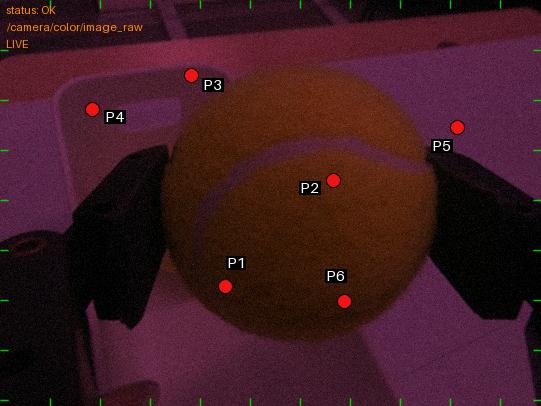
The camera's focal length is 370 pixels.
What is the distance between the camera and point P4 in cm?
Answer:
22.4 centimetres
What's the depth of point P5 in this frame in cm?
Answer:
37.9 centimetres
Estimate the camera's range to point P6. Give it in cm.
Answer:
7.9 centimetres
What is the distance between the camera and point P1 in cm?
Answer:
8.3 centimetres
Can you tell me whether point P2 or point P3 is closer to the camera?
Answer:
Point P2
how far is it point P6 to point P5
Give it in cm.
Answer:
36.2 centimetres
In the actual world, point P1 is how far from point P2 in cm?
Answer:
3.4 centimetres
